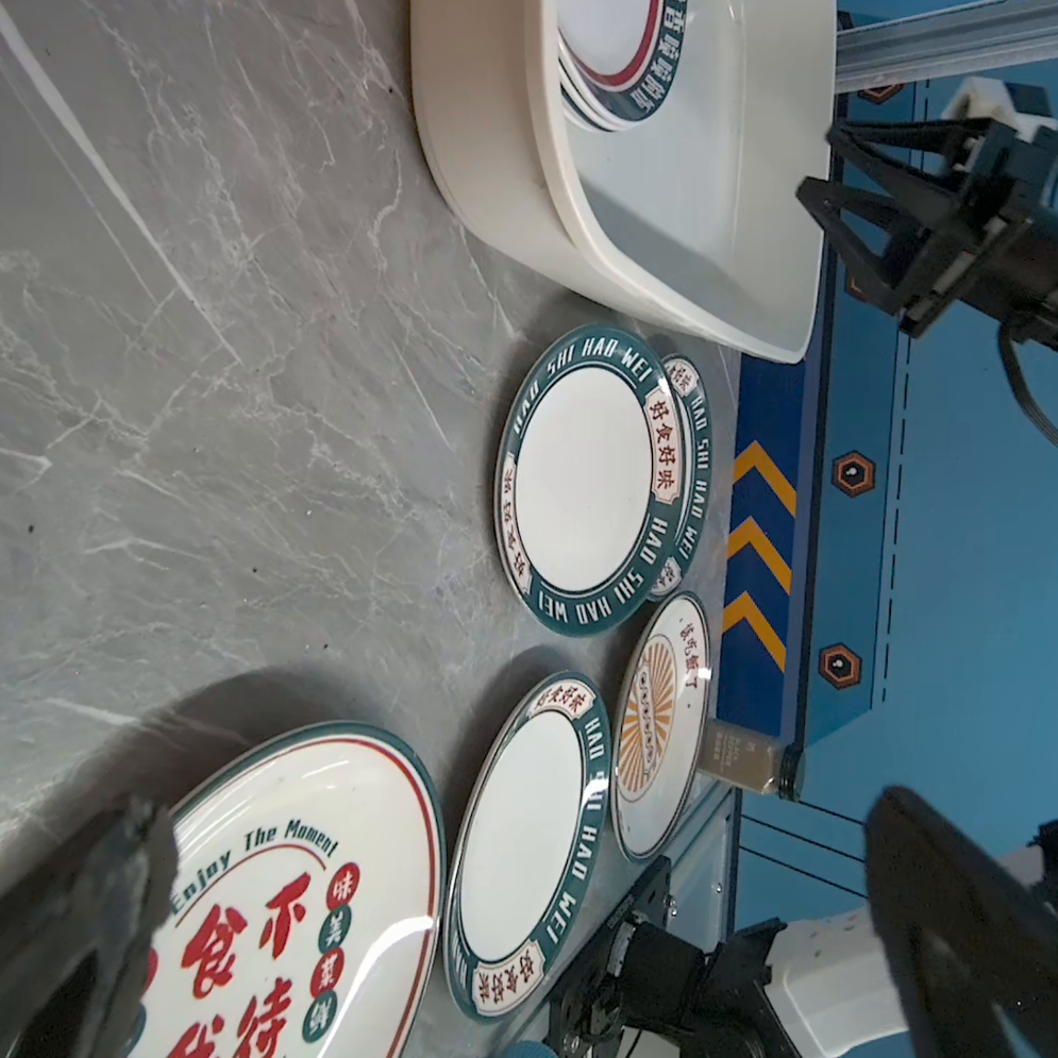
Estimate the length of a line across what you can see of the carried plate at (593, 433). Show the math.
Real span ~ 18.0 cm
Edges: (591, 325), (591, 634)
Span in pixels = 634 - 325 = 309 px
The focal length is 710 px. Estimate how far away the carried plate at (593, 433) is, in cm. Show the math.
Depth = focal length * real span / span in pixels = 710 * 18.0 / 309 = 41.4 cm
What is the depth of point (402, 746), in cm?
30.9
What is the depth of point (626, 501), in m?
0.483
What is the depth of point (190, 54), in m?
0.234
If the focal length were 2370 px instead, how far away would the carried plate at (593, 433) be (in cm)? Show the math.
Depth = focal length * real span / span in pixels = 2370 * 18.0 / 309 = 138.1 cm
